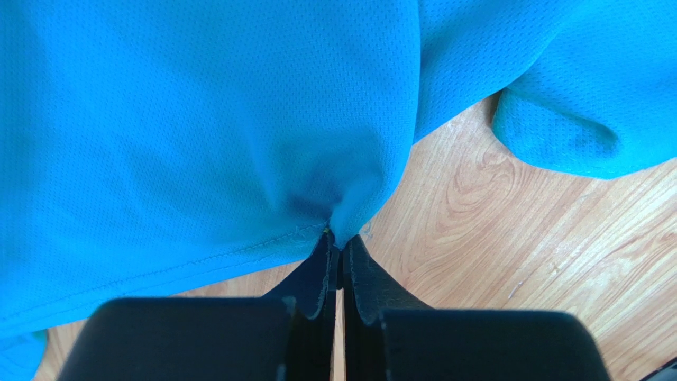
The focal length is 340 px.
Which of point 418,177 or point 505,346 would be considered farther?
point 418,177

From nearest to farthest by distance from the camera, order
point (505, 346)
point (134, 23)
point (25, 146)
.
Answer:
point (505, 346) < point (134, 23) < point (25, 146)

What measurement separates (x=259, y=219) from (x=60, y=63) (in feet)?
0.281

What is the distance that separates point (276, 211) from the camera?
14.1cm

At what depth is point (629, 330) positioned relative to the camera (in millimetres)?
185

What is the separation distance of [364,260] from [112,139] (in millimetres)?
103

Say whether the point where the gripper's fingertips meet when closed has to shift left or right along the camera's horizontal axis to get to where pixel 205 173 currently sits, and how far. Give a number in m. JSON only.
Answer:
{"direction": "left", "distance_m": 0.052}

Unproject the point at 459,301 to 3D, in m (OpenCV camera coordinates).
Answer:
(0.060, 0.056, 0.176)

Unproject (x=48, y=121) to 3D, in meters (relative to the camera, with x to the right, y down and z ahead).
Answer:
(-0.107, -0.026, 0.123)

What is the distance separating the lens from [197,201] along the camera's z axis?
137mm

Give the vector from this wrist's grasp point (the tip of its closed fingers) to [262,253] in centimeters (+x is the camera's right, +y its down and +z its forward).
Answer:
(-3.5, 0.8, 0.4)

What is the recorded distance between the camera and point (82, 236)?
0.145 meters

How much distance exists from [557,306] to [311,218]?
13.7 cm

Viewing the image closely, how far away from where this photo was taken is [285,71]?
0.368 ft

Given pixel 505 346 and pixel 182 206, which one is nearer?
pixel 505 346

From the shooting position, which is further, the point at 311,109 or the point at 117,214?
the point at 117,214

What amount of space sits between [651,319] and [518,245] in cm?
9.8

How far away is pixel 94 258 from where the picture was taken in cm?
15.3

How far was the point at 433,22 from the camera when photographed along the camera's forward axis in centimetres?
10.5

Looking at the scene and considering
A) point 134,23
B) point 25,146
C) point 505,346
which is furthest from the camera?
point 25,146

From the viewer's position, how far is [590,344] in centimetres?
3.1

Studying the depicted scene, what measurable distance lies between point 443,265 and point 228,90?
120 millimetres

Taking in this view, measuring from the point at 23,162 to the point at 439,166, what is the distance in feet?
0.527

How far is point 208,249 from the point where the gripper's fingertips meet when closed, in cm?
6.0

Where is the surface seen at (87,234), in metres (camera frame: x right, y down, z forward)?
(-0.109, 0.017, 0.145)

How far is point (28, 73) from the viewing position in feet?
0.375

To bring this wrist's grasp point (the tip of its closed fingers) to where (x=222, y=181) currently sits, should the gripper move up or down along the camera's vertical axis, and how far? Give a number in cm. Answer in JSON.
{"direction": "up", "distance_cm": 2.4}
